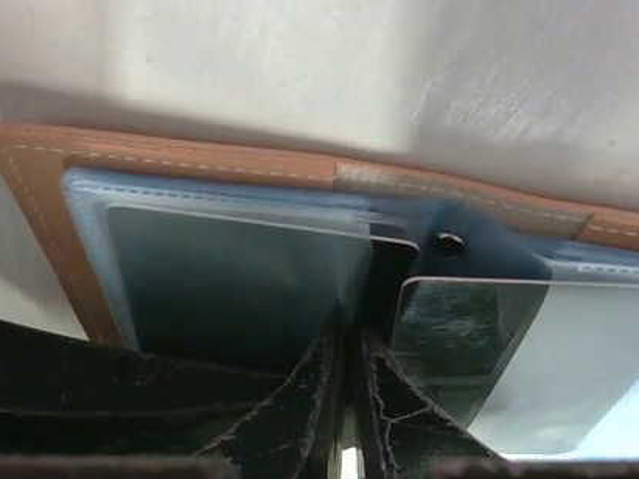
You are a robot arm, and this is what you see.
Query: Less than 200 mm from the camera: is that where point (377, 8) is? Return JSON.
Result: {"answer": true}
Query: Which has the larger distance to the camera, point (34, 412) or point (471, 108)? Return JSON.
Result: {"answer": "point (34, 412)"}
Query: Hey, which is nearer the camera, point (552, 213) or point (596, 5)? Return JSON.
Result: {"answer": "point (596, 5)"}
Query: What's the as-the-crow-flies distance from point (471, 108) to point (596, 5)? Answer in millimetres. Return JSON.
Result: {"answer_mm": 23}
